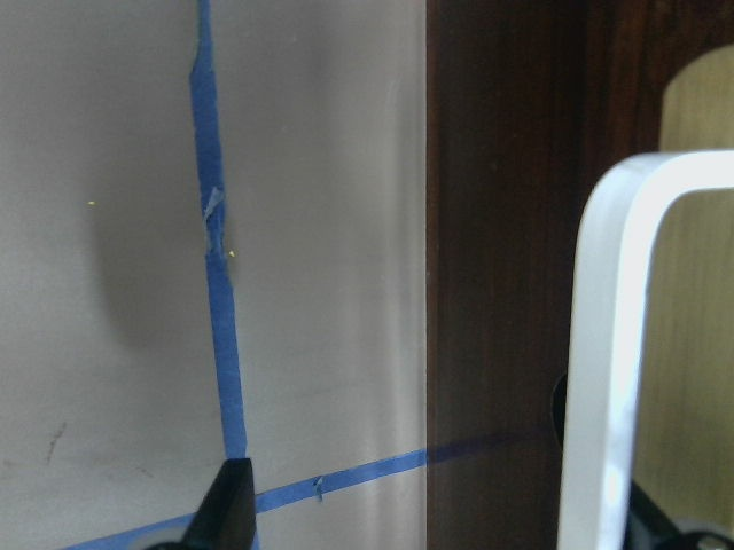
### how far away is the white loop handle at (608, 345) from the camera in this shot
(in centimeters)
approx. 12.2 centimetres

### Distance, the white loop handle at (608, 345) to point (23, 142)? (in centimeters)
approx. 20.4 centimetres

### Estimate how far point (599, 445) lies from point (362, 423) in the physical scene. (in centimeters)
approx. 16.1 centimetres

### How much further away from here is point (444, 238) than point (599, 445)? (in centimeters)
approx. 12.5 centimetres

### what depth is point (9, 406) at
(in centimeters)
approx. 20.6 centimetres

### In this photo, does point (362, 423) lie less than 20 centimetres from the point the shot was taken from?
no

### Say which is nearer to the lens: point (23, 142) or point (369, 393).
point (23, 142)

